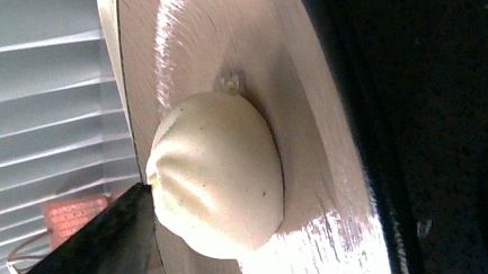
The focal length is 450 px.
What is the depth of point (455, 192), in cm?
10.9
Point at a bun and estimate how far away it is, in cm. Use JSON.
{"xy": [219, 175], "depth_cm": 12.9}
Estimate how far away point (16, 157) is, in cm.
103.6
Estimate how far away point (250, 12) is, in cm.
13.5
